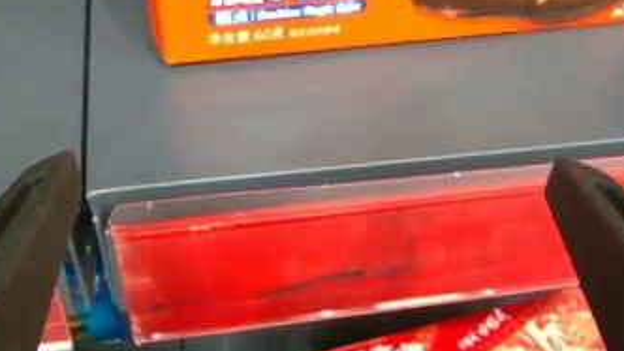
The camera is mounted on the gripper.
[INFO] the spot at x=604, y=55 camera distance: 230mm
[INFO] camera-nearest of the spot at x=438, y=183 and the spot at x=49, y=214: the spot at x=49, y=214
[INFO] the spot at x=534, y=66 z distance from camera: 224mm
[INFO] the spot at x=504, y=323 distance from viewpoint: 504mm
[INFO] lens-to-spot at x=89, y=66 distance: 206mm
